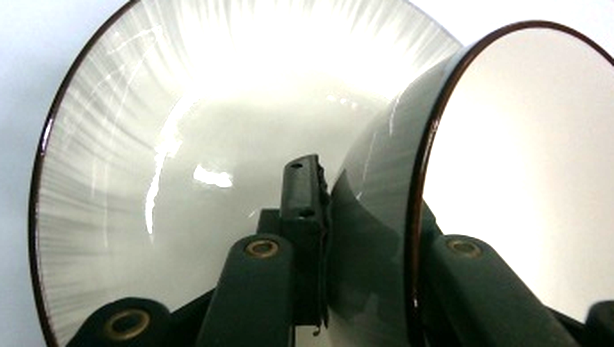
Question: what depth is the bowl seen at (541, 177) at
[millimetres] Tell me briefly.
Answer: 168 millimeters from the camera.

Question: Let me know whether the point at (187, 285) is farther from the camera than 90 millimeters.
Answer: yes

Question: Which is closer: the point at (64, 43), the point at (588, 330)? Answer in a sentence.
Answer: It's the point at (588, 330).

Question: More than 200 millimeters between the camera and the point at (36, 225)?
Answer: no

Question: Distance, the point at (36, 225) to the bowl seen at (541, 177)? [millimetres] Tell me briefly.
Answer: Around 182 millimeters.

